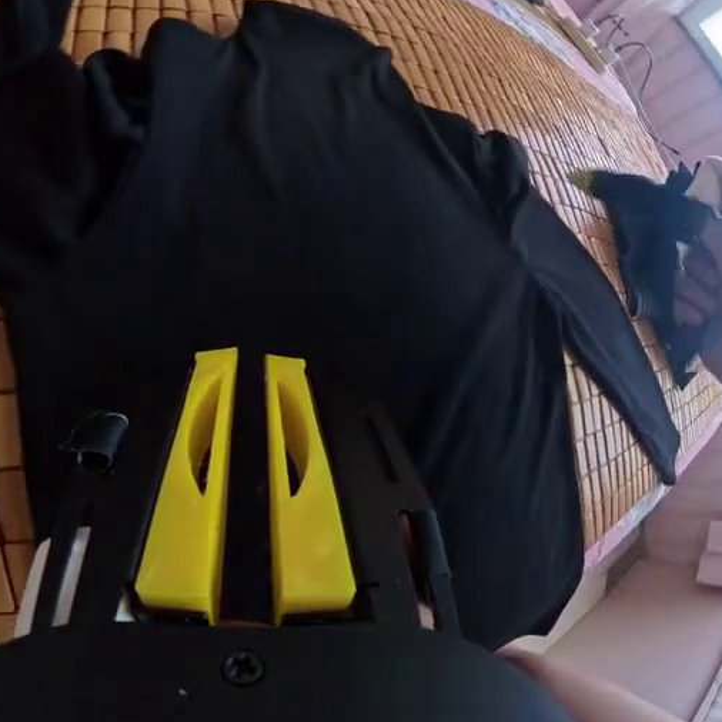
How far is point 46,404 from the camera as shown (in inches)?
6.64

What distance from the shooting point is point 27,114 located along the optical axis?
167 millimetres

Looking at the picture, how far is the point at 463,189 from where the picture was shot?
1.306ft

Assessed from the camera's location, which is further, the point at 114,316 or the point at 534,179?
the point at 534,179

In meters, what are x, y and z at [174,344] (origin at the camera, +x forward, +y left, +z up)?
(0.216, 0.107, 0.010)

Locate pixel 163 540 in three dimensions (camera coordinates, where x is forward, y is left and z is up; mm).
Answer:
(63, 34, -33)

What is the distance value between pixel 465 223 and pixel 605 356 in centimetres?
28.4

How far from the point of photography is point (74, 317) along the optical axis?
0.18m

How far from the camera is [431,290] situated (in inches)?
13.33

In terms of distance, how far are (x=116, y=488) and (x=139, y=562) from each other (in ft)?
0.06

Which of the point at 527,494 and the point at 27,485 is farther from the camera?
the point at 527,494

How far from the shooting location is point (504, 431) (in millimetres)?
362

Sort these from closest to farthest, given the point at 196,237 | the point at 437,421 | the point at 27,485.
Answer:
the point at 27,485, the point at 196,237, the point at 437,421

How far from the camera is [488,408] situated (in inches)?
13.92

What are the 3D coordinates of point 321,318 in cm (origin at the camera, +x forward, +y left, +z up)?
(27.5, 2.6, 2.9)

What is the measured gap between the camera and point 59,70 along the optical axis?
167mm

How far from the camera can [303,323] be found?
26.7 cm

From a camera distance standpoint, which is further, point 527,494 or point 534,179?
point 534,179

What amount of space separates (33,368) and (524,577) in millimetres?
450

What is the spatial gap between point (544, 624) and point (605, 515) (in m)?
0.16

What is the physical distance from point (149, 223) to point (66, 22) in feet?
0.75

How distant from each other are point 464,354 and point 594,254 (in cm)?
37.7

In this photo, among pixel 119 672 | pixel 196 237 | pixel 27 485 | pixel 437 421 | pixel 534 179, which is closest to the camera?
pixel 119 672
